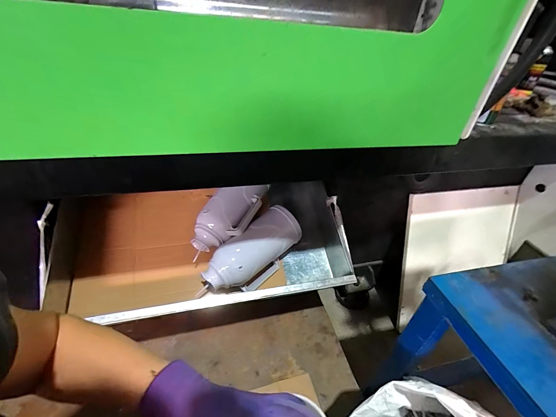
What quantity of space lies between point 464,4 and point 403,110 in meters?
0.188

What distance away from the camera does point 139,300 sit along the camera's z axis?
2.905 ft

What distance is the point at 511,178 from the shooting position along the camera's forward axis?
3.582ft

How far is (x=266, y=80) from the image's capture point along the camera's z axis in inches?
16.90

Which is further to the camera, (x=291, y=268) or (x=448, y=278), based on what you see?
(x=291, y=268)

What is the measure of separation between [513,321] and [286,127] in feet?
1.756

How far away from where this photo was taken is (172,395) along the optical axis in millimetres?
287

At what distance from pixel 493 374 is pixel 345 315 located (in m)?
0.817

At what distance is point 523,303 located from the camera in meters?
0.515

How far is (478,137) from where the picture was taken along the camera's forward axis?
76.9 cm

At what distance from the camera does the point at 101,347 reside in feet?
1.089

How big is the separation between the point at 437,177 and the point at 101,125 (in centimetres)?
91.2

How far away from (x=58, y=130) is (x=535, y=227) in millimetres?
1589

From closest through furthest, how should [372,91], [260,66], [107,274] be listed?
1. [260,66]
2. [372,91]
3. [107,274]

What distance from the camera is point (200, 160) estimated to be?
549mm

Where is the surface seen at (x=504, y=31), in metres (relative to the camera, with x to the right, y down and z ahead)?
(0.436, -0.341, 0.528)

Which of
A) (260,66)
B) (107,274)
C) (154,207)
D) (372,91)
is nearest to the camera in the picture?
(260,66)

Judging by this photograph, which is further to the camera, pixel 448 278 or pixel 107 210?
pixel 107 210

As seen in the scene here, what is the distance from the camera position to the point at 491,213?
114.5 centimetres

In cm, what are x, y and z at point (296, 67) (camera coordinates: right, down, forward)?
(2.9, -22.1, 43.0)

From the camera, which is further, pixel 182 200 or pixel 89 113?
pixel 182 200

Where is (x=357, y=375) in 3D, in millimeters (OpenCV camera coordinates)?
(286, 601, 985)

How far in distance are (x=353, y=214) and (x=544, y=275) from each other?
1.871ft
